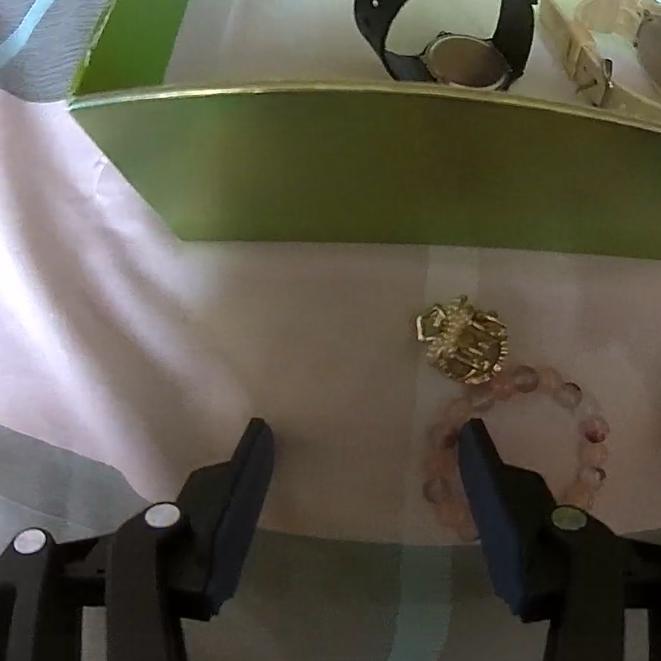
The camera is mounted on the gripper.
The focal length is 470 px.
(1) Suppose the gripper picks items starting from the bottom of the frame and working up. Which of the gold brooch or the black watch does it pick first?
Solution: The gold brooch
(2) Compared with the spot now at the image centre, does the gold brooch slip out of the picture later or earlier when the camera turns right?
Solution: Later
